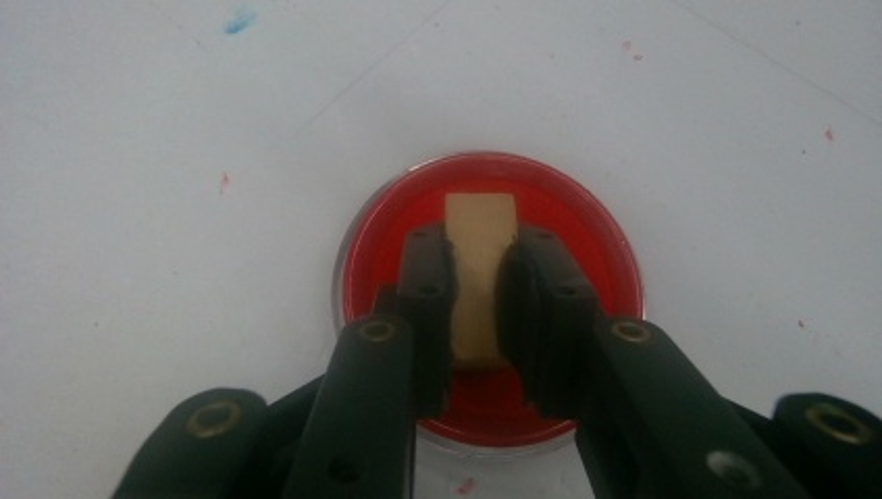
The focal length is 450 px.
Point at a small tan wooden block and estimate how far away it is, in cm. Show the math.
Pixel: (479, 213)
Edges: (481, 194), (481, 366)
Size in pixels = 366 - 194 = 172 px
Physical size ≈ 3.6 cm
Depth = focal length · physical size / size in pixels = 450 · 3.6 / 172 = 9.4 cm
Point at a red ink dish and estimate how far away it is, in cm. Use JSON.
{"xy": [487, 421], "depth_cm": 10.3}
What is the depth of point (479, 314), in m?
0.092
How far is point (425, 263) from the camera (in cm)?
8.6
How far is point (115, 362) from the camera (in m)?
0.116
